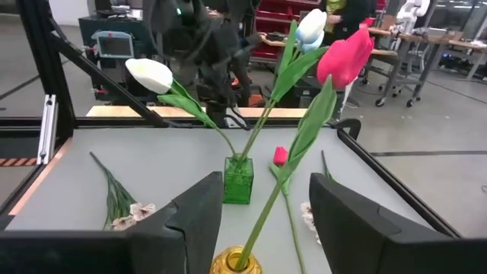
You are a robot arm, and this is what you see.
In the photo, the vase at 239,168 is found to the left of the gripper.
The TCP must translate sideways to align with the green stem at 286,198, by 2.7 in right.
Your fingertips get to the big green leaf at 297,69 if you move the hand 2.6 in right, 0.9 in up and 11.3 in forward.
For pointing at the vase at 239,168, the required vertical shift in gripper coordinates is down.
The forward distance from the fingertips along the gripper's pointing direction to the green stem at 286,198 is 12.2 in.
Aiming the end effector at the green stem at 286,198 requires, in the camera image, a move down.
